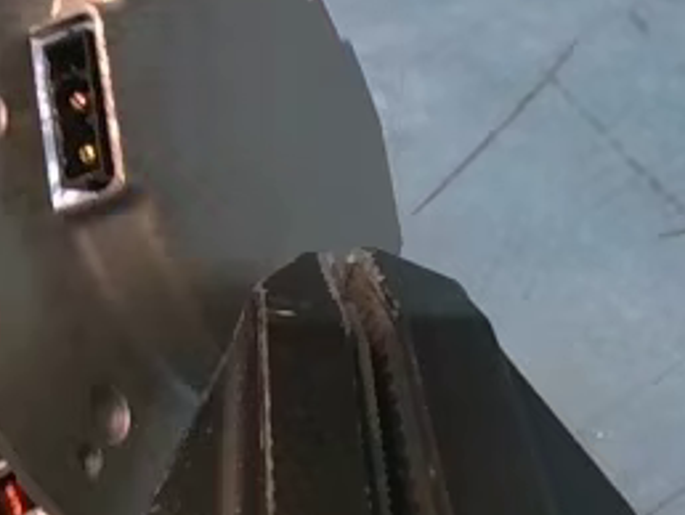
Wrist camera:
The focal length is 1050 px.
1. Estimate, in the real 3D scene, the distance from the surface at 604,144 to the surface at 144,181. Answer in cm. Round it.
14 centimeters
2. Do you think the surface at 604,144 or the surface at 75,195 is closer to the camera?
The surface at 75,195
3. 21 centimeters: is the surface at 157,357 farther than that from the camera? Yes or no?
No
